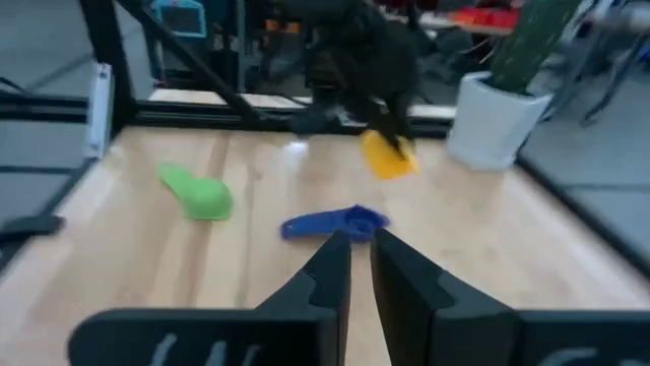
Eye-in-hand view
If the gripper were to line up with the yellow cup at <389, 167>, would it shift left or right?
Easy: right.
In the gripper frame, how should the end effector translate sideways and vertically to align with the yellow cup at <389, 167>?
The gripper should go 59 millimetres right and 55 millimetres down.
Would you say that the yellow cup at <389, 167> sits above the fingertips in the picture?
Yes.
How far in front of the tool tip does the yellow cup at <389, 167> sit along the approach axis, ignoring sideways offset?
Close to 252 millimetres.
